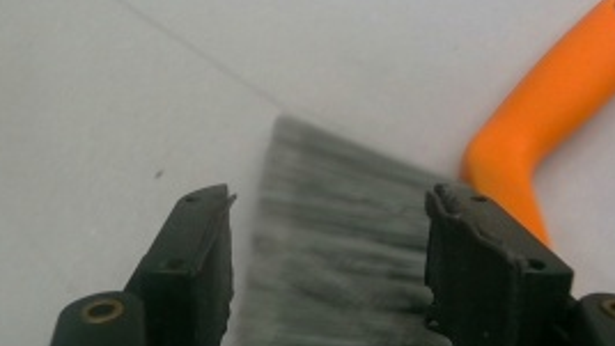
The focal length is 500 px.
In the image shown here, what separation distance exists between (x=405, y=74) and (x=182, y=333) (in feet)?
0.46

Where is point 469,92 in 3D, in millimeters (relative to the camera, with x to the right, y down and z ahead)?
(56, -28, 177)

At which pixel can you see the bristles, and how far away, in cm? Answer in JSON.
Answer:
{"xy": [352, 301], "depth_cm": 14.1}

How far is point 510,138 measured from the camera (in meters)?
0.15

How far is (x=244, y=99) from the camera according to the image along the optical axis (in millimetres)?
184

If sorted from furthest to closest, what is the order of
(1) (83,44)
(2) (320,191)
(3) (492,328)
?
(1) (83,44), (2) (320,191), (3) (492,328)

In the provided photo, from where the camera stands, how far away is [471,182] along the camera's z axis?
5.86 inches

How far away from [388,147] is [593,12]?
3.31 inches

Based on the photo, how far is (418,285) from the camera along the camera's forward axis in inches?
5.63

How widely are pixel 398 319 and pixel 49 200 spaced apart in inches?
4.77

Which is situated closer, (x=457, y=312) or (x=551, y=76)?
(x=457, y=312)

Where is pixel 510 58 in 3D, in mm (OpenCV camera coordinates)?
(73, -41, 184)

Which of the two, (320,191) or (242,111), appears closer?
(320,191)

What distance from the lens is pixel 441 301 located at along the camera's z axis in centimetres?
9.2

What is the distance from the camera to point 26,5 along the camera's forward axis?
22.5cm

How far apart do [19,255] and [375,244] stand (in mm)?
113

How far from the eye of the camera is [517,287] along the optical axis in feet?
0.23

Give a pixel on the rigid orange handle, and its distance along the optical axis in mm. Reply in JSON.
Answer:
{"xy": [558, 118], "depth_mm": 154}

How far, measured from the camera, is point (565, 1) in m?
0.20
